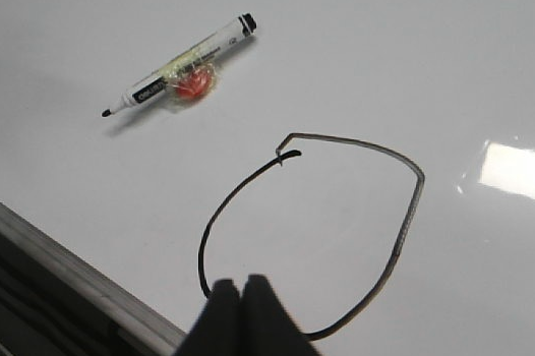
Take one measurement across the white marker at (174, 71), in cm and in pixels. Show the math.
Physical size ≈ 13.2 cm
Endpoints: (113, 113), (253, 20)
Apparent size = √((253 − 113)² + (113 − 20)²) = 168 px
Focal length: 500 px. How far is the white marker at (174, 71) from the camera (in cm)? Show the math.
Distance from the camera = focal length × physical size ÷ apparent size = 500 × 13.2 ÷ 168 = 39.3 cm
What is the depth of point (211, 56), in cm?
37.8
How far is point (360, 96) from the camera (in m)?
0.331
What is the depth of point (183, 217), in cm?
35.1
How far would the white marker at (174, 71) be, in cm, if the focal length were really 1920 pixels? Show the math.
Distance from the camera = focal length × physical size ÷ apparent size = 1920 × 13.2 ÷ 168 = 150.9 cm
